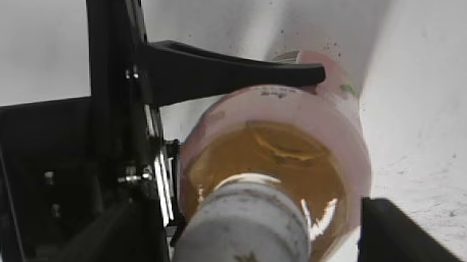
Lining my fingers up with the white-grey cap takes a sideways move of two millimetres left.
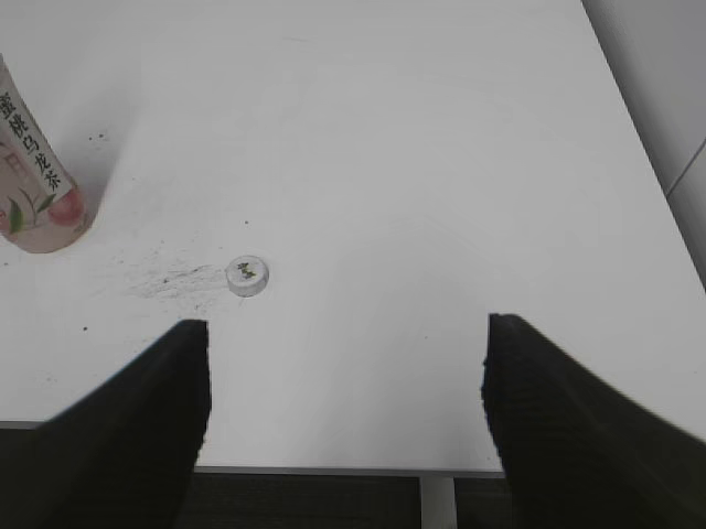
Lining my fingers up with the white-grey cap @ [246, 274] takes a sideways move of seventy-one millimetres left.
